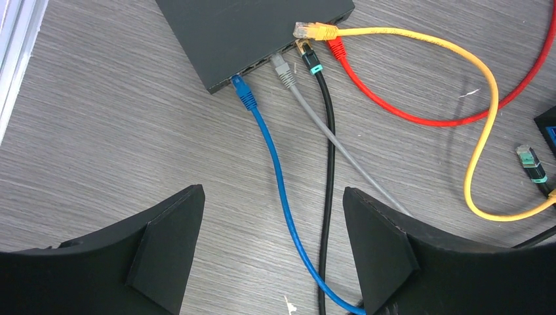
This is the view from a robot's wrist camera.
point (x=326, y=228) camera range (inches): 11
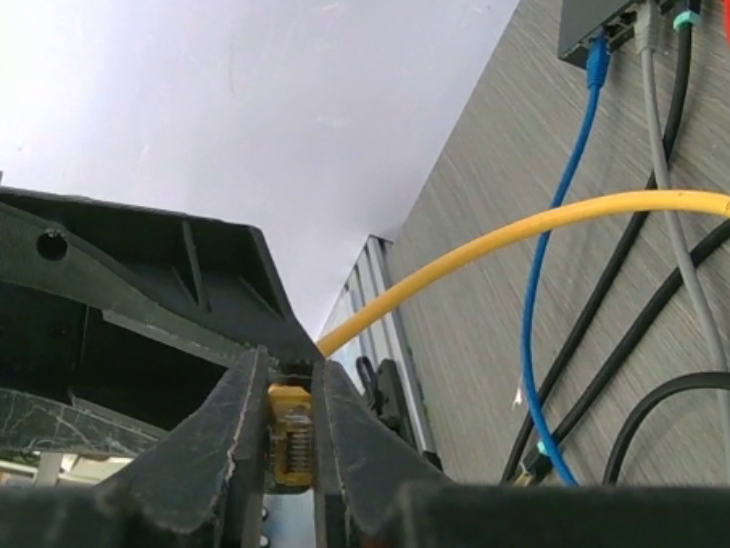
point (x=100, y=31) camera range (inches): 27
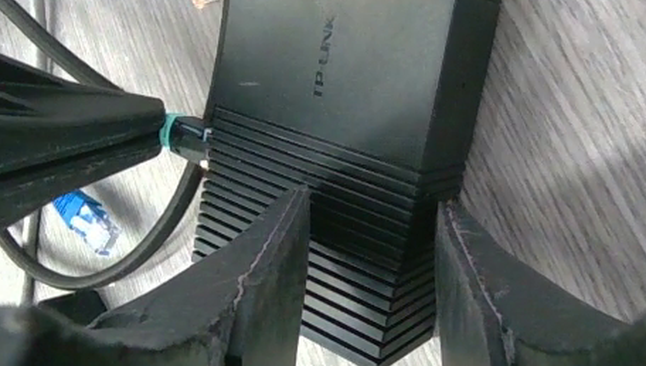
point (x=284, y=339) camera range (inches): 4
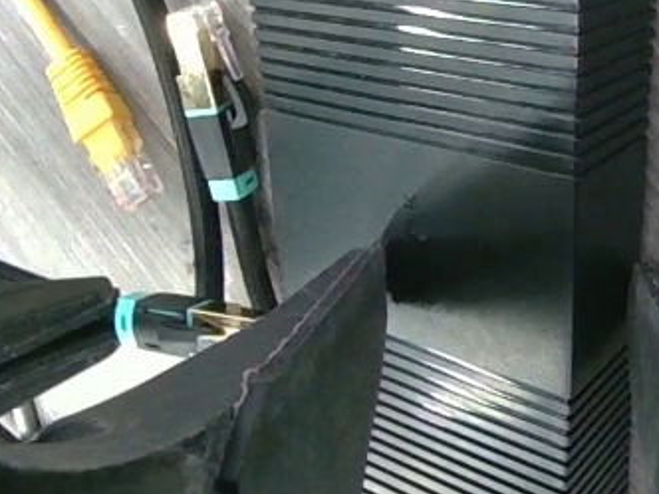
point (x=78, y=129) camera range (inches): 9
